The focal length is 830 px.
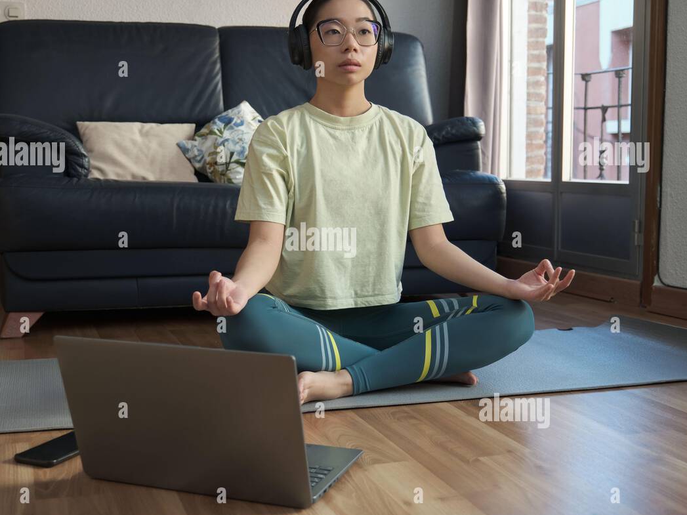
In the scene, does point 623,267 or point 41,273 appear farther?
point 623,267

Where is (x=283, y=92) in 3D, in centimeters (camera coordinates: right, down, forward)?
(-24, -67, 335)

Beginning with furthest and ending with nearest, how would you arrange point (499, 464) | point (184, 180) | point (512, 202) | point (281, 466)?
point (512, 202), point (184, 180), point (499, 464), point (281, 466)

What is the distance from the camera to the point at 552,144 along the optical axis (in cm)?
344

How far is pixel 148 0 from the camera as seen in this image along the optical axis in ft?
11.4

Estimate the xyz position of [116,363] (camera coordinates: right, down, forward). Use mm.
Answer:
(-298, 138, 1073)

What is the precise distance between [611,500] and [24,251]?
5.99 ft

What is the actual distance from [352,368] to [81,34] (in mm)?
2078

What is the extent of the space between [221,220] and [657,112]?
56.8 inches

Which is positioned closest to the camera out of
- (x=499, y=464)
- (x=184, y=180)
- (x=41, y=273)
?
(x=499, y=464)

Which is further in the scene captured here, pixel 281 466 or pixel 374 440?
pixel 374 440

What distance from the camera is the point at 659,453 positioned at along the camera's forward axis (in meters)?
1.32

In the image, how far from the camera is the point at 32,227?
2.34 m

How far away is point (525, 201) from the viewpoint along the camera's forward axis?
11.9ft

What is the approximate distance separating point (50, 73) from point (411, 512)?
98.8 inches

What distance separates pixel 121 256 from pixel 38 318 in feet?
1.17

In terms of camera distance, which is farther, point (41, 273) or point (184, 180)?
point (184, 180)

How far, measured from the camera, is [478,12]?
3.70 metres

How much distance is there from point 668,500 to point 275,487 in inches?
20.8

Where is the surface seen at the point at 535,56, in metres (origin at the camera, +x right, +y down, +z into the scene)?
(0.84, -0.88, 3.63)

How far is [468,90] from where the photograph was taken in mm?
3719

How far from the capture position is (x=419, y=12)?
153 inches

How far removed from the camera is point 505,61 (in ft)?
12.5
